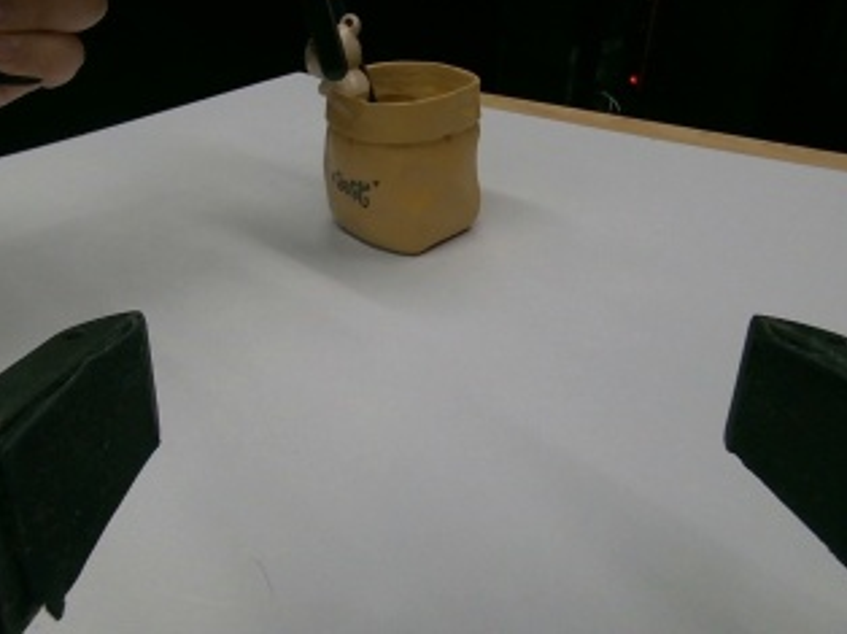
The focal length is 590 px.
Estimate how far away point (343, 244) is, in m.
0.314
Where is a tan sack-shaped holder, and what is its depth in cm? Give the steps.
Position in the image: (403, 182)
Endpoints: (325, 157), (476, 157)
Apparent span = 476 − 325 = 151 px
Real span ≈ 7.6 cm
Depth = focal length × real span ÷ apparent span = 590 × 7.6 ÷ 151 = 29.7 cm
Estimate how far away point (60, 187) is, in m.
0.409
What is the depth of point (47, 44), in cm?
22.9
